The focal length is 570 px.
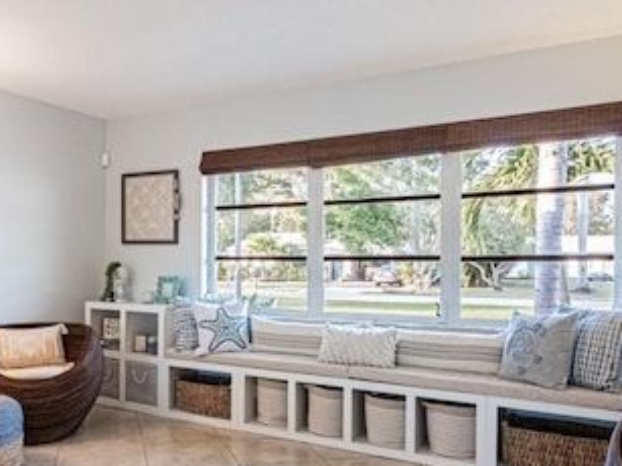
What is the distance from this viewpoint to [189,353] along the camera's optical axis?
4233 mm

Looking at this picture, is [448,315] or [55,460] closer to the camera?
[55,460]

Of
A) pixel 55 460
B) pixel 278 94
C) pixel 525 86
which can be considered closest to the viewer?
pixel 55 460

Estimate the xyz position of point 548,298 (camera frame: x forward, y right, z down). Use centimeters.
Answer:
(374, 146, 44)

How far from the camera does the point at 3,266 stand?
4.25 meters

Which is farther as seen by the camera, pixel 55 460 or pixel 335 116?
pixel 335 116

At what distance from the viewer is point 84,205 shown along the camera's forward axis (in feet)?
16.5

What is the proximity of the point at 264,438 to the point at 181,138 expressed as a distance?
8.67 ft

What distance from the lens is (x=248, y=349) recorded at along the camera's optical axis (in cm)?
427

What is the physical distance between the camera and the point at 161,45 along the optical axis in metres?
3.59

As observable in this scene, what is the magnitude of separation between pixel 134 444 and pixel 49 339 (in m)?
1.05

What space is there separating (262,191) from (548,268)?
2197 millimetres

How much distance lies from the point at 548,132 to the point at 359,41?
128 centimetres

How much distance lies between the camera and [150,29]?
3.35 metres

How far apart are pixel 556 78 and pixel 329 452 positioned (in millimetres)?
2714

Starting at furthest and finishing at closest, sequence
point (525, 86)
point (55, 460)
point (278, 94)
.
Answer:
point (278, 94) > point (525, 86) > point (55, 460)

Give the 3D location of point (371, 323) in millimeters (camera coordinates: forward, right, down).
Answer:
(4149, 419, 668)

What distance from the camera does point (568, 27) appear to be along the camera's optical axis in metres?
3.56

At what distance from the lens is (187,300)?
455 centimetres

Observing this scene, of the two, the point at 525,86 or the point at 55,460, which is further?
the point at 525,86

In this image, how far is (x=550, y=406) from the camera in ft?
10.3

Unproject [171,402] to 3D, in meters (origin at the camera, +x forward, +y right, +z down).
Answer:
(4.34, -1.12, 1.36)

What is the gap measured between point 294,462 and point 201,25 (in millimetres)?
2616
